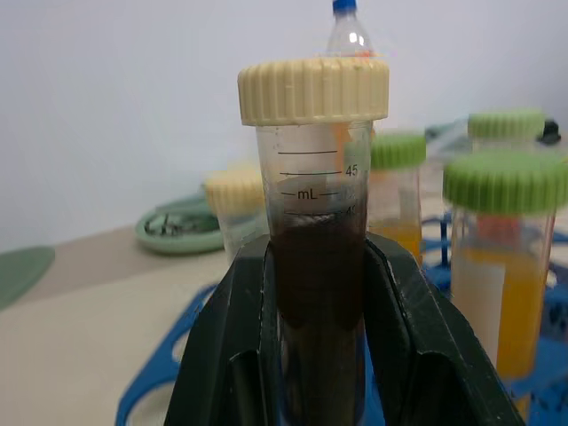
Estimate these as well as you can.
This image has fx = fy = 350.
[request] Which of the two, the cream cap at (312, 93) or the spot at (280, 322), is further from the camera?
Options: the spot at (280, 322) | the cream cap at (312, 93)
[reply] the spot at (280, 322)
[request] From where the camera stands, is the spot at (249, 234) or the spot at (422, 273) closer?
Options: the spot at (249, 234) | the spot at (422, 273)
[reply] the spot at (422, 273)
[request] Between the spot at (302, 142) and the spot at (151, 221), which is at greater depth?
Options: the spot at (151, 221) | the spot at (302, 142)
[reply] the spot at (151, 221)
